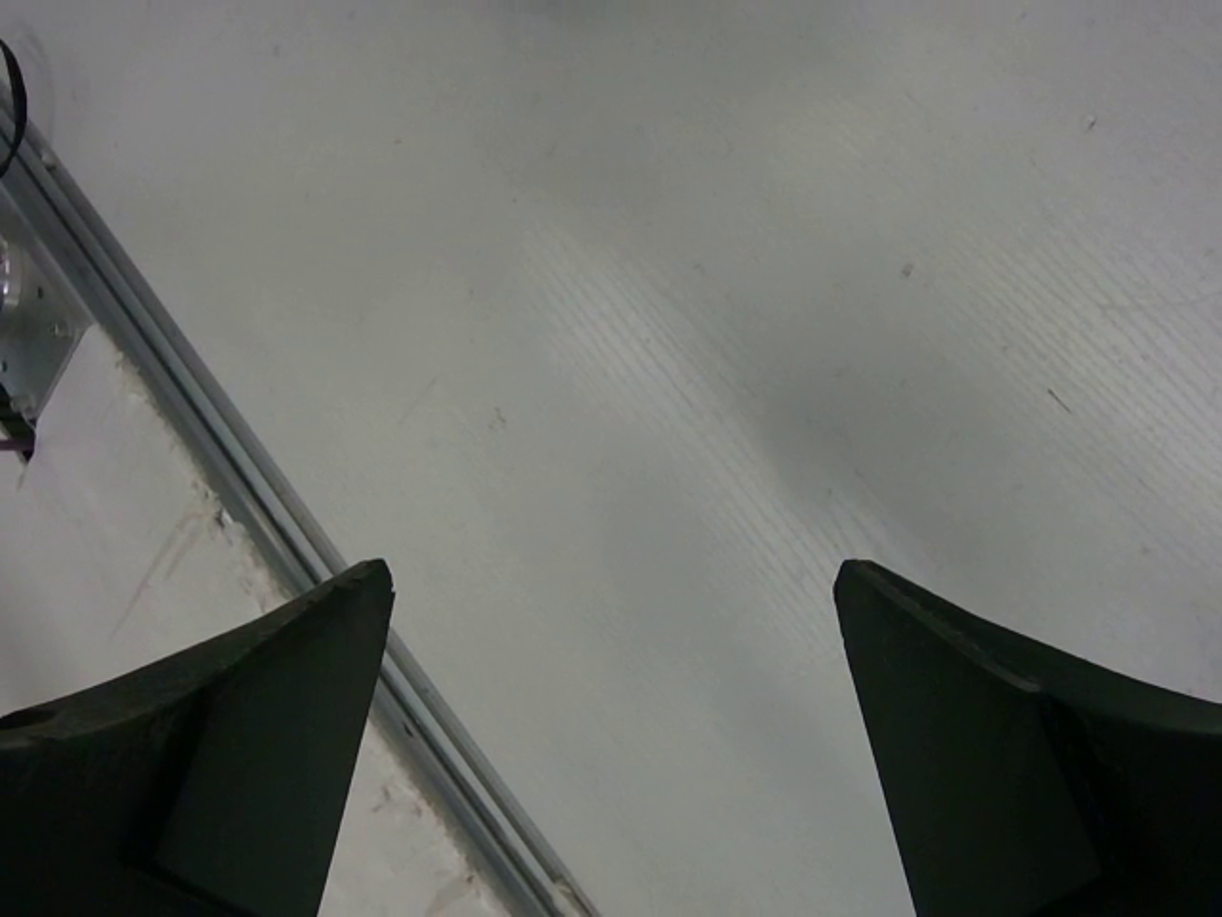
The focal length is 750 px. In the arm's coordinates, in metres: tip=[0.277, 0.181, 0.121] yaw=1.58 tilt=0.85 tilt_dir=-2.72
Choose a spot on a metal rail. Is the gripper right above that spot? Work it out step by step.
Metal rail: pixel (506, 849)
Going straight down, the gripper lands at: (771, 497)
Offset right in the image ≈ -0.123 m
Offset up in the image ≈ -0.169 m
Image right, in the arm's axes = (cos(yaw), sin(yaw)) = (cos(1.58), sin(1.58)) = (-0.009, 1.000)
Image up, in the arm's axes = (-sin(yaw), cos(yaw)) = (-1.000, -0.009)
Move = offset right · image right + offset up · image up = -0.123 · (-0.009, 1.000) + (-0.169) · (-1.000, -0.009) = (0.170, -0.121) m
Target = tip + move = (0.277, 0.181) + (0.170, -0.121) = (0.447, 0.060) m
Distance to move = √(0.170² + (-0.121)²) = 0.209 m
Lined up (within 0.02 m)? 0.209 ≥ 0.02, so no
